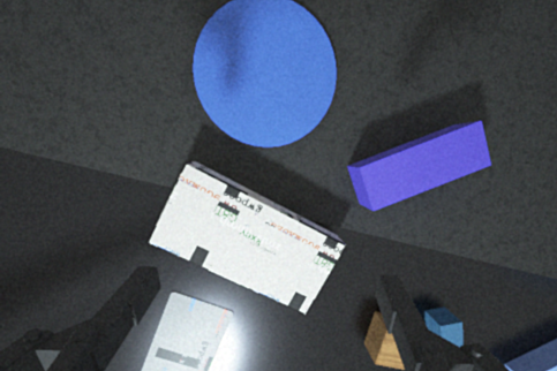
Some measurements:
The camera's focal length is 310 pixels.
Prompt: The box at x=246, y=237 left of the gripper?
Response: Yep

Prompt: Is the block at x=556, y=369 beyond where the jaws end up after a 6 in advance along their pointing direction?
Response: Nope

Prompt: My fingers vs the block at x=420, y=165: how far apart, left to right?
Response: Right 3.9 in

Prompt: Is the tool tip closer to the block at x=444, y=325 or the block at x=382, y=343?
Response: The block at x=382, y=343

